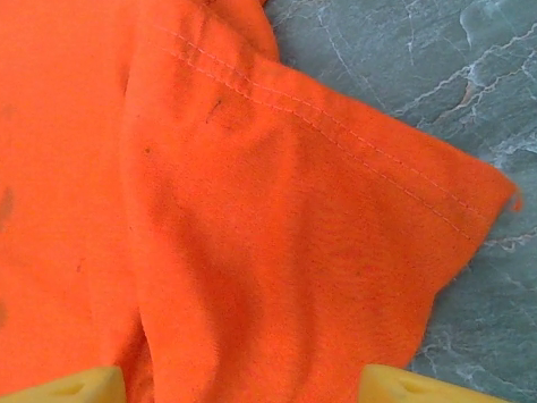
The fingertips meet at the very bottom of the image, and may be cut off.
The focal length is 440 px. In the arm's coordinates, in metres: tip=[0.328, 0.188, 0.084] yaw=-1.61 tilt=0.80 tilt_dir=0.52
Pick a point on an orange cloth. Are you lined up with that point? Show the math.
Orange cloth: pixel (145, 198)
Where the gripper would land, going straight down: (320, 362)
Gap right in the image ≈ -0.046 m
Gap up in the image ≈ 0.052 m
Image right, in the arm's axes = (cos(yaw), sin(yaw)) = (cos(-1.61), sin(-1.61)) = (-0.039, -0.999)
Image up, in the arm's axes = (-sin(yaw), cos(yaw)) = (0.999, -0.039)
Move = gap right × image right + gap up × image up = -0.046 × (-0.039, -0.999) + 0.052 × (0.999, -0.039) = (0.054, 0.044) m
New position = tip + move = (0.328, 0.188) + (0.054, 0.044) = (0.382, 0.232) m
Length of the move = √(0.054² + 0.044²) = 0.070 m
Lined up (within 0.02 m)? 0.070 ≥ 0.02, so no
